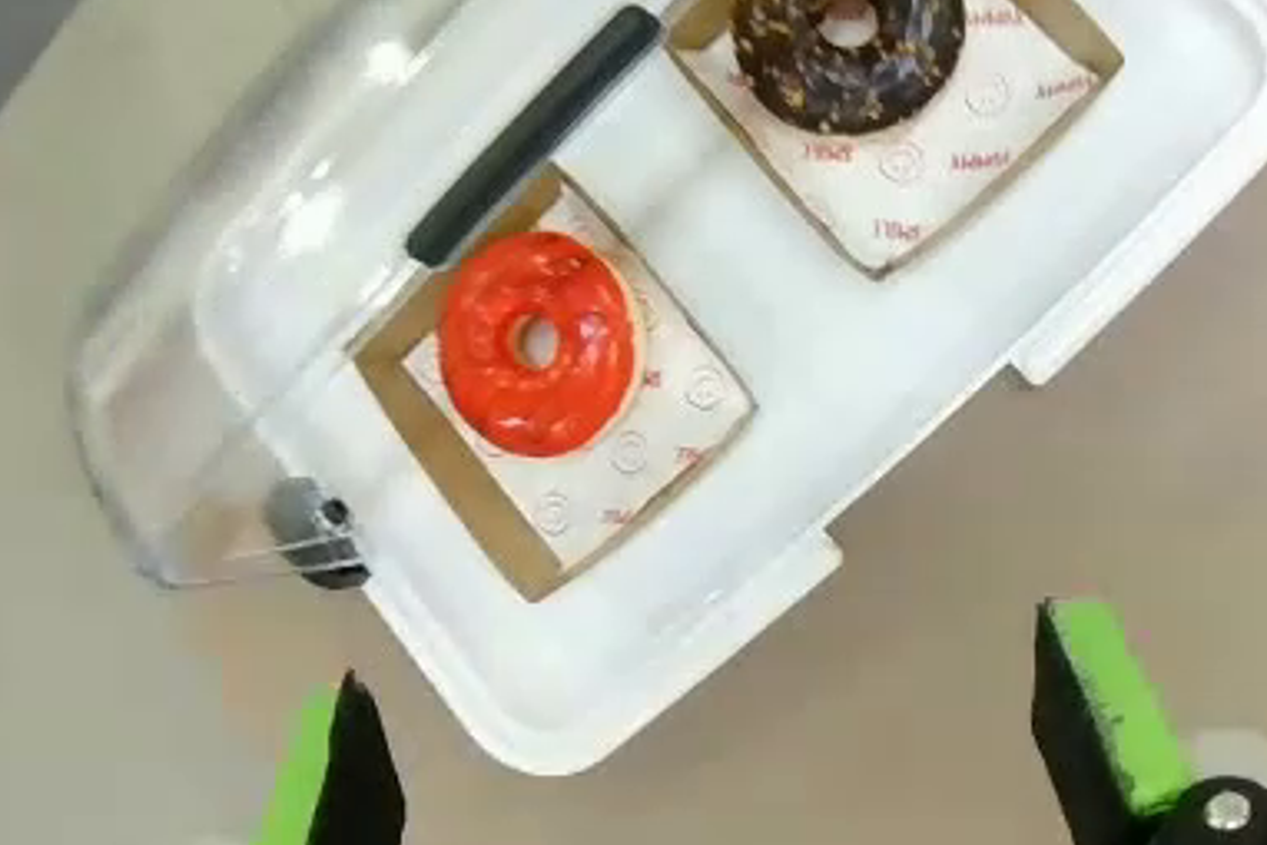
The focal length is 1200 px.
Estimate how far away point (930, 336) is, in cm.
46.2
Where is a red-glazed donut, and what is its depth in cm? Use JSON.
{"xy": [538, 276], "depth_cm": 49.3}
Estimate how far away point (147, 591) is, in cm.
170.0
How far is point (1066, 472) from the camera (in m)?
0.447
